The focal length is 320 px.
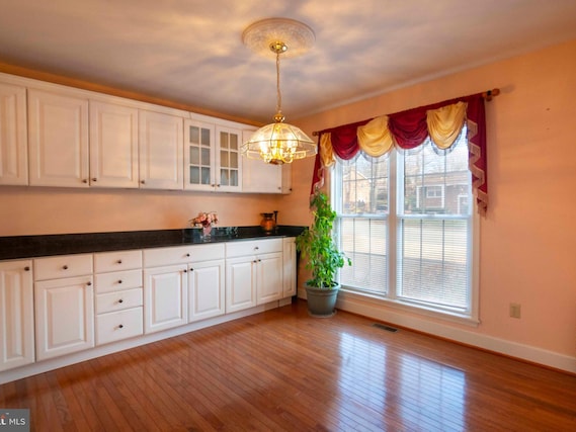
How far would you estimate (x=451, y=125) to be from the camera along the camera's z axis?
2.90 metres

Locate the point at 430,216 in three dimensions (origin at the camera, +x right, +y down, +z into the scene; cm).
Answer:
(143, 0, 321)

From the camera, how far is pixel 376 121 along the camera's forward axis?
11.4 feet

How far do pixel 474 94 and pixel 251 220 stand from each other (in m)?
3.01

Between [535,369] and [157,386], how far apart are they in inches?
114

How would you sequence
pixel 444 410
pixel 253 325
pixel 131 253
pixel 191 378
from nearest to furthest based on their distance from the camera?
pixel 444 410, pixel 191 378, pixel 131 253, pixel 253 325

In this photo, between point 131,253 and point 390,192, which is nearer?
point 131,253

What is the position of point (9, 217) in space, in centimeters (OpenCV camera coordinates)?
(-241, 1, 270)

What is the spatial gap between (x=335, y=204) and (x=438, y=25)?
223cm

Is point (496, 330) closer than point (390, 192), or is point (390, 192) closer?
point (496, 330)

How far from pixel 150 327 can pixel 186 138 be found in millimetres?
2006

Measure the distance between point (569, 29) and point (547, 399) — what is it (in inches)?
101

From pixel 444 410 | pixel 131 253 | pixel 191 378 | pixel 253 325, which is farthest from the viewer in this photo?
pixel 253 325

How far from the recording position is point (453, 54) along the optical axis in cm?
265

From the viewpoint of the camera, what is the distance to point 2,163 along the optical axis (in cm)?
246

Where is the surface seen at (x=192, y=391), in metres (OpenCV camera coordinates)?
(-0.67, 1.23, 2.21)

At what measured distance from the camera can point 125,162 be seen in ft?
10.1

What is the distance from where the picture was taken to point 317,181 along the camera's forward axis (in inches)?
160

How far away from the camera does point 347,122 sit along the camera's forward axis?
385 cm

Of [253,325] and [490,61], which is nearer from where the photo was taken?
[490,61]

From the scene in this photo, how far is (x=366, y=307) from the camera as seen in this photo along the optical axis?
3.74 meters

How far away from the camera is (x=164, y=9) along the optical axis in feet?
6.59

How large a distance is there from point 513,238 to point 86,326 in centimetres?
366
